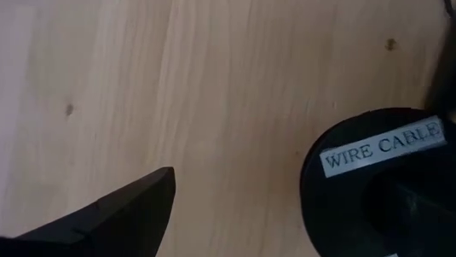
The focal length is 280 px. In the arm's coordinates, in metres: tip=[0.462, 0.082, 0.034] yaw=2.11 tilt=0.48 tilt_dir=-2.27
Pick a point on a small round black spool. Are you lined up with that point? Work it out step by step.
Small round black spool: at (453, 170)
Going straight down, the gripper lands at: (279, 177)
Offset right in the image ≈ 0.061 m
Offset up in the image ≈ 0.005 m
Image right, in the arm's axes = (cos(yaw), sin(yaw)) = (cos(2.11), sin(2.11)) = (-0.513, 0.858)
Image up, in the arm's axes = (-sin(yaw), cos(yaw)) = (-0.858, -0.513)
Move = offset right × image right + offset up × image up = 0.061 × (-0.513, 0.858) + 0.005 × (-0.858, -0.513) = (-0.036, 0.050) m
New position = tip + move = (0.462, 0.082) + (-0.036, 0.050) = (0.426, 0.132) m
Length of the move = √((-0.036)² + 0.050²) = 0.062 m
Lined up (within 0.02 m)? 0.062 ≥ 0.02, so no
